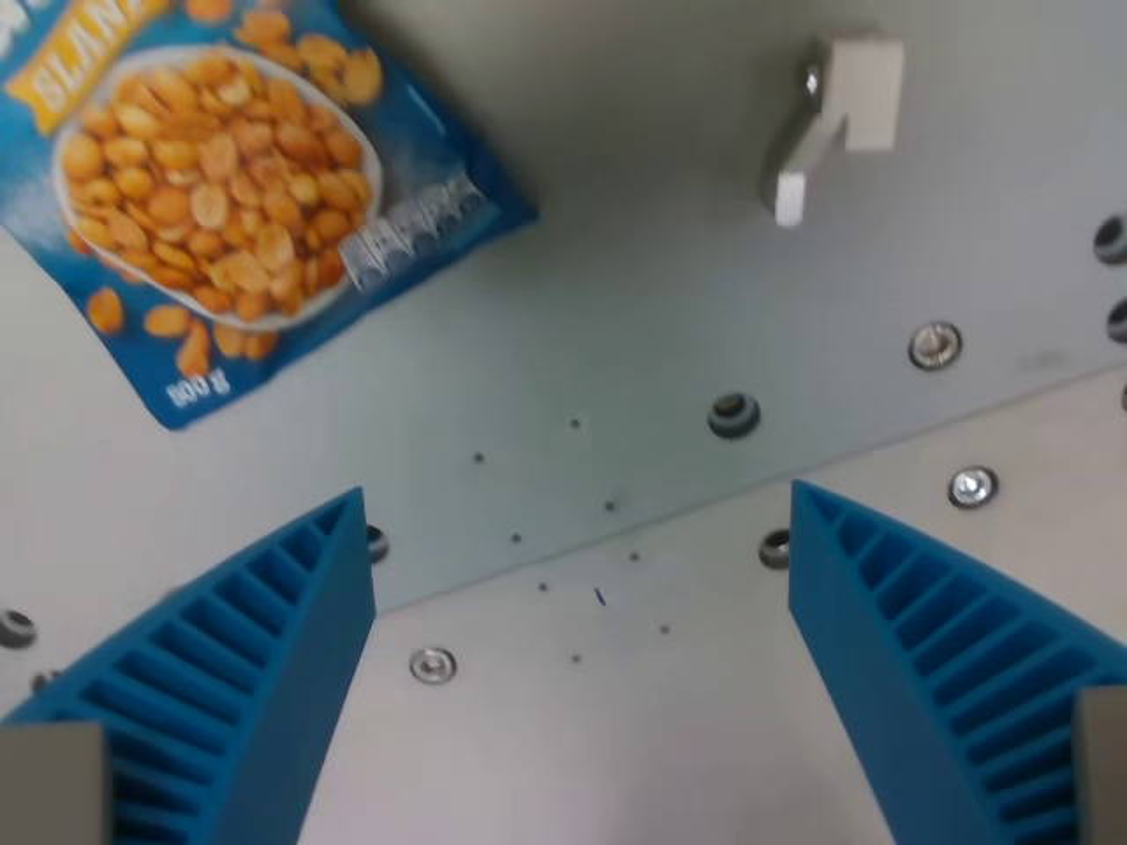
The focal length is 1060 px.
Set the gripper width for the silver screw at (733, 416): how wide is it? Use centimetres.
1.8 centimetres, roughly.
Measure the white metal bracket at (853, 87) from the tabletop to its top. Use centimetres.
Its top is 2.2 centimetres up.
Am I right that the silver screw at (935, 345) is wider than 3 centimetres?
no
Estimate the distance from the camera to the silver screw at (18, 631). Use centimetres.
I'd estimate 40.3 centimetres.
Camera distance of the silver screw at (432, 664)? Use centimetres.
Estimated at 41.7 centimetres.
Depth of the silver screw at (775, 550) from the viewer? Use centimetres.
The silver screw at (775, 550) sits about 39.7 centimetres away.
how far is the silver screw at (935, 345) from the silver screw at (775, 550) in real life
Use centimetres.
roughly 9.4 centimetres
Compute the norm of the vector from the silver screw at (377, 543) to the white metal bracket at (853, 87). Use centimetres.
Somewhere around 22.2 centimetres.
